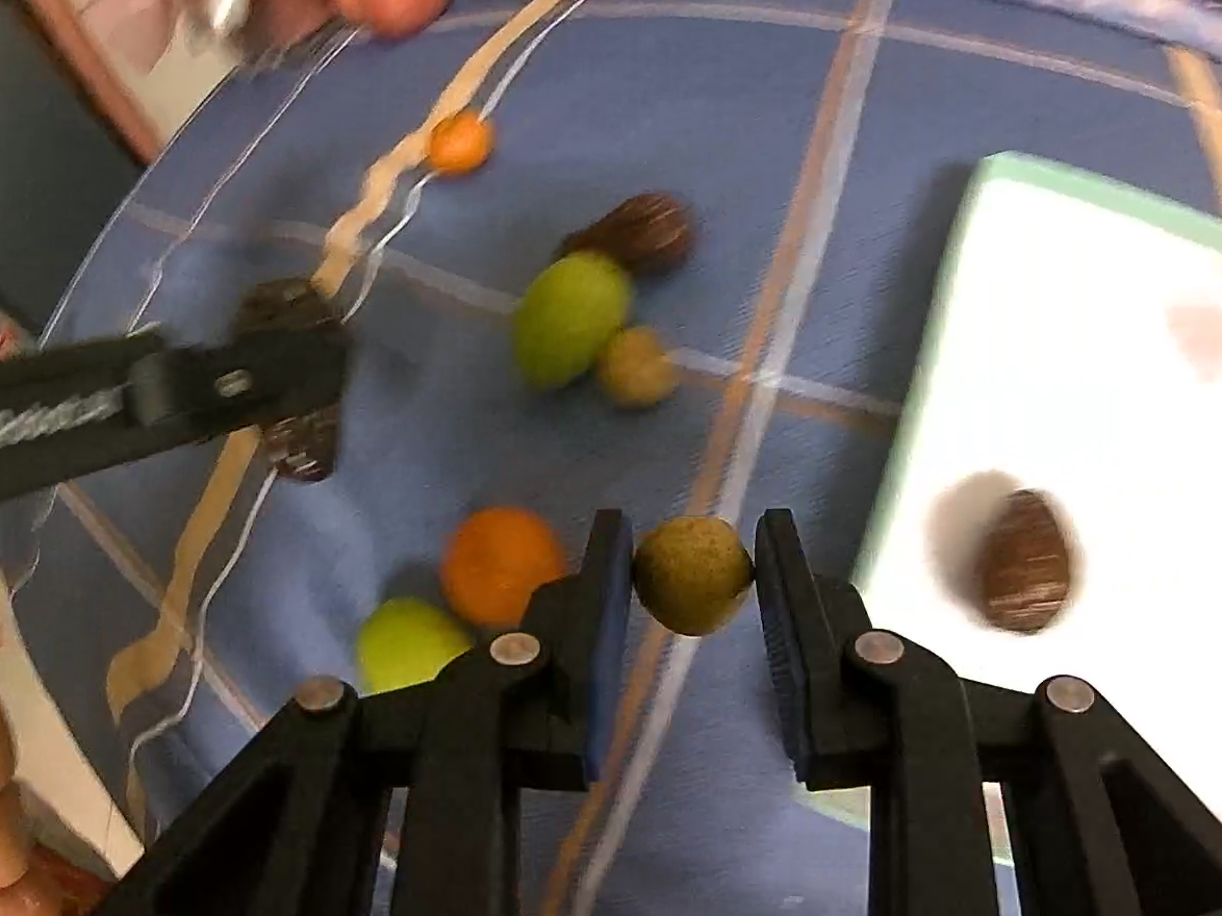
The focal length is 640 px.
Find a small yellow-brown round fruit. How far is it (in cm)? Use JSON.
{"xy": [691, 567], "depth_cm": 10.9}
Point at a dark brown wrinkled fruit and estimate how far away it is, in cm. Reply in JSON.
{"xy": [1021, 562], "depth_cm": 14.4}
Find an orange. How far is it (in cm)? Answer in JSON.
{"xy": [501, 553], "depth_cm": 17.3}
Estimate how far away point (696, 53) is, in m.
0.317
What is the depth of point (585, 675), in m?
0.074
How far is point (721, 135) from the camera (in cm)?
27.9
